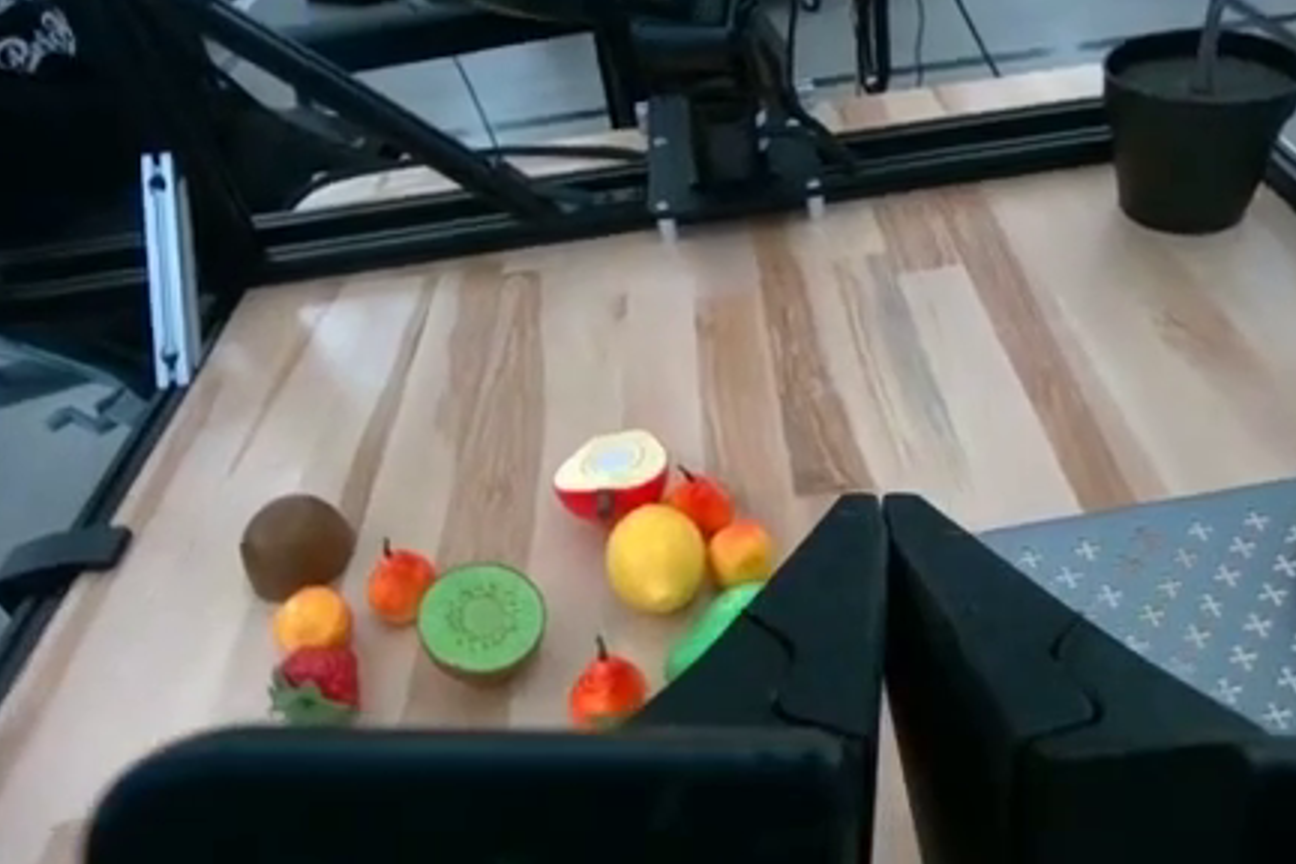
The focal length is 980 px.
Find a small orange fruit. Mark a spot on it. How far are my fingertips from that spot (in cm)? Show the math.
Where the fingertips would meet: at (884, 534), depth ≈ 10.9 cm
Small orange fruit: at (313, 622), depth ≈ 41.7 cm
Forward = object depth − fingertip depth = 41.7 − 10.9 = 30.8 cm
Right of the fingertips ≈ -21.5 cm
Down from the fingertips ≈ 9.1 cm
Straight-line distance = √(forward² + right² + down²) = √(30.8² + (-21.5)² + 9.1²) = 38.6 cm
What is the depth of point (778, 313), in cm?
61.0
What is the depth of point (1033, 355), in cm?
55.3
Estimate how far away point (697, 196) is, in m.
0.694
